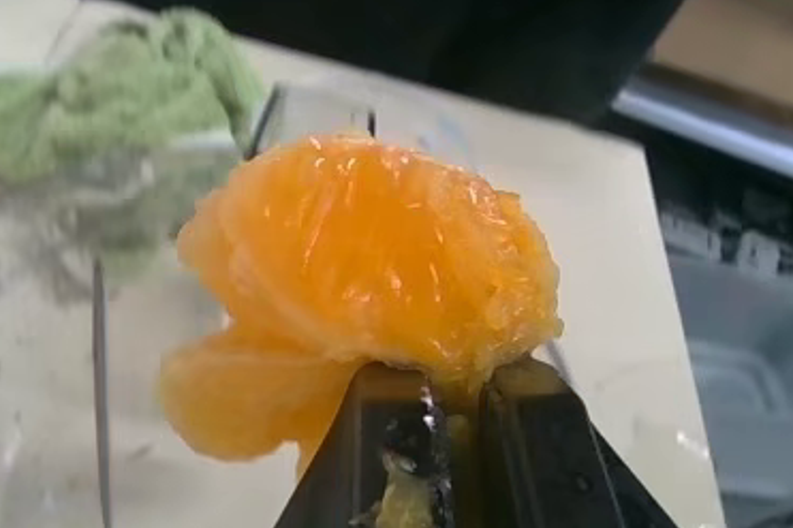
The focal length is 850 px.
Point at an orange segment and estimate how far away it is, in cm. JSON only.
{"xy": [362, 291], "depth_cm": 8.9}
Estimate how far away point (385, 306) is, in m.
0.088
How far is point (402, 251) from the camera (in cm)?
9.1
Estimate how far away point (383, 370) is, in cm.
8.5
